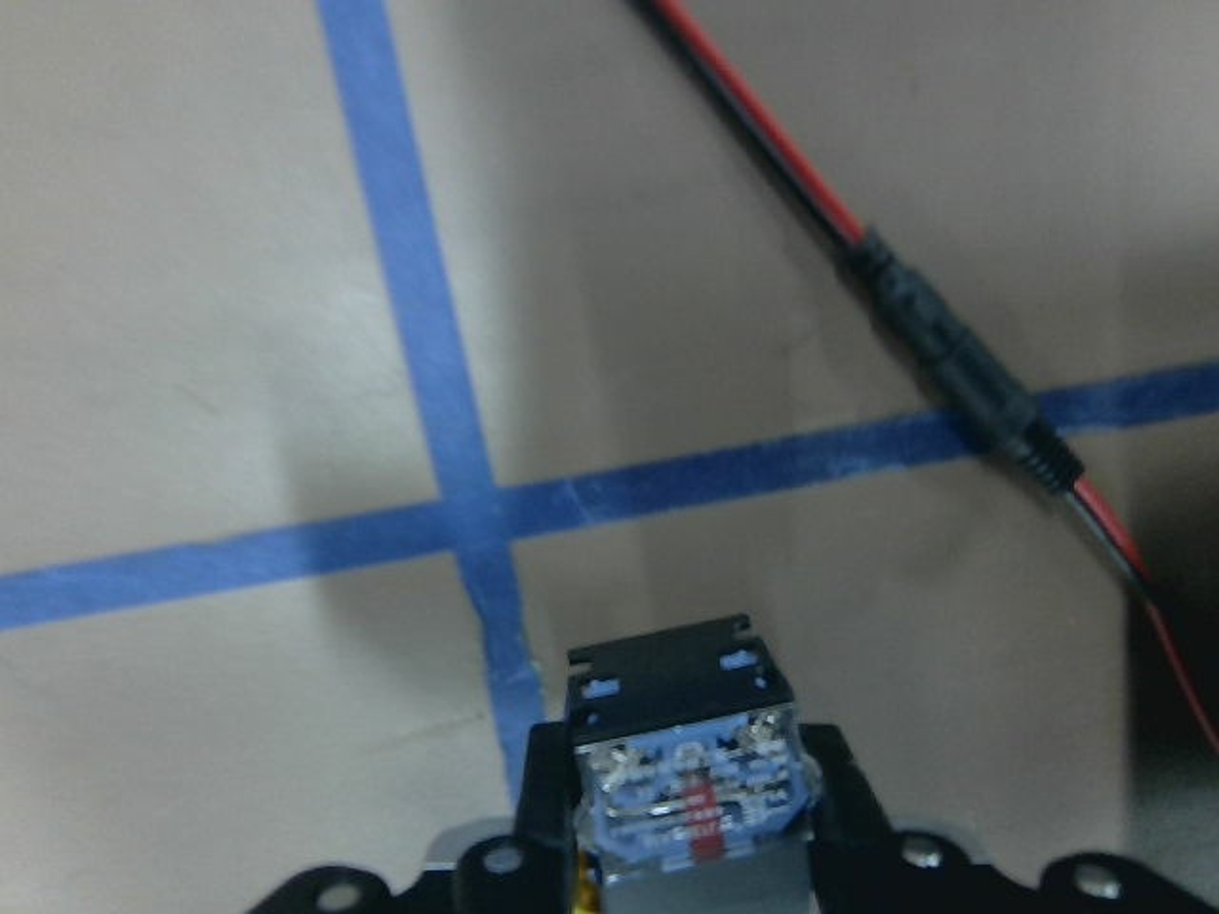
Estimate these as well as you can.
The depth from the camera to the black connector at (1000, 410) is fifteen centimetres.
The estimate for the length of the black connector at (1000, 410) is six centimetres.
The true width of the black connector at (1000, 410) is one centimetre.
